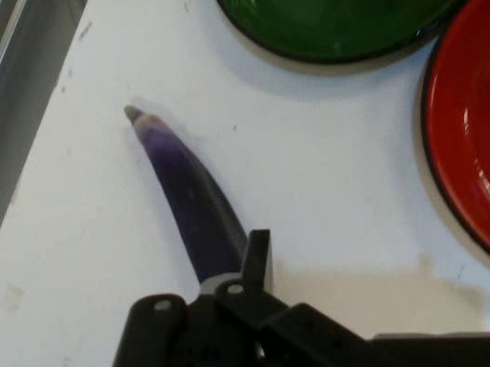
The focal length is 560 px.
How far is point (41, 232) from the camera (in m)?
0.47
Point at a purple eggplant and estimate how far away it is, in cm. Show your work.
Location: (214, 237)
Edges: (166, 196), (211, 176)
Apparent size = sqrt((211 - 166)^2 + (196 - 176)^2) = 49 px
Real size: about 3.6 cm
Distance = focal length * real size / apparent size = 560 * 3.6 / 49 = 41.1 cm
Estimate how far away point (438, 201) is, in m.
0.39
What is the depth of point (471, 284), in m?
0.37
